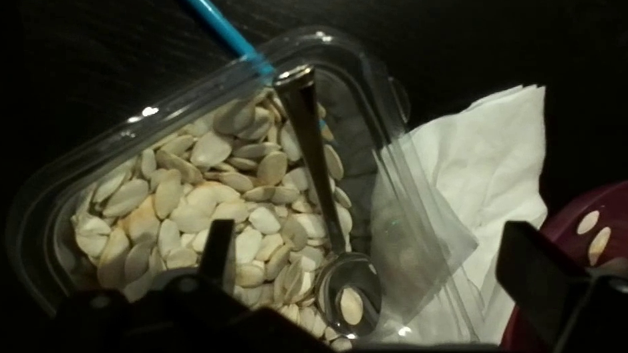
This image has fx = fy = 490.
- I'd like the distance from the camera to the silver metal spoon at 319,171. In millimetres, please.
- 191mm.
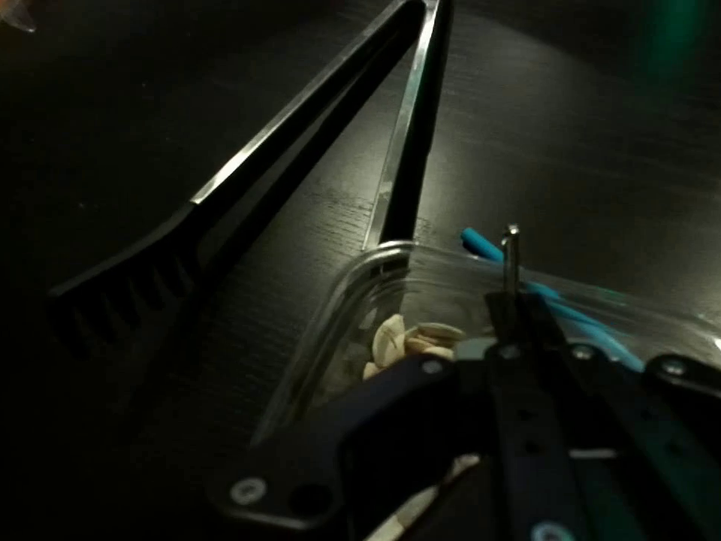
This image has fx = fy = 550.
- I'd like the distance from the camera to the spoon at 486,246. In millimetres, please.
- 252mm.
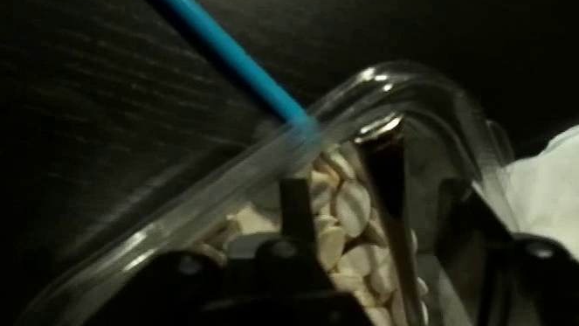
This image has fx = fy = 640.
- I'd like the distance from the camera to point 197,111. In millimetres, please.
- 207mm.
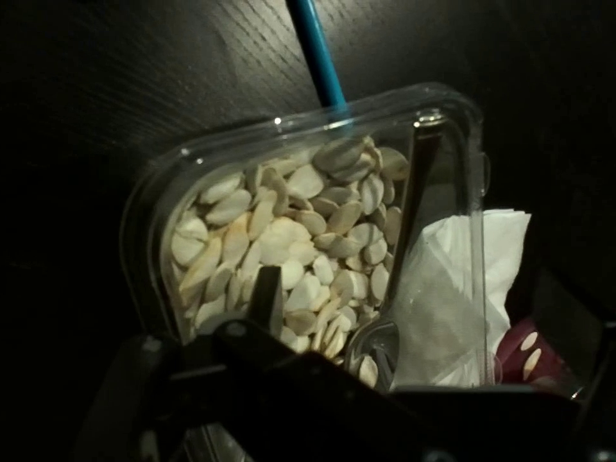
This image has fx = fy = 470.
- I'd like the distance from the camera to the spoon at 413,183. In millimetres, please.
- 179mm.
